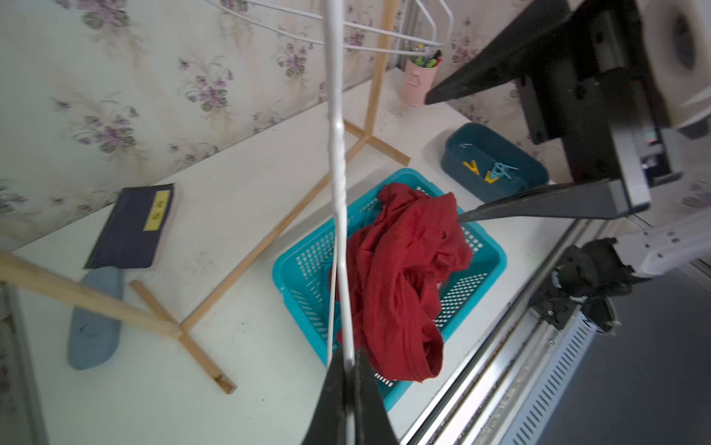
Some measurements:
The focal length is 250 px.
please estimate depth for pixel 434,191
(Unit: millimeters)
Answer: 502
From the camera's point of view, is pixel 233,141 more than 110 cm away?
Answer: Nope
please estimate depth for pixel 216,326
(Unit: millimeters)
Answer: 456
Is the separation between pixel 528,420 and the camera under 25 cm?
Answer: Nope
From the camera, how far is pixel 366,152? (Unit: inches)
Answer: 27.1
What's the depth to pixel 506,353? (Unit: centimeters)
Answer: 46.9
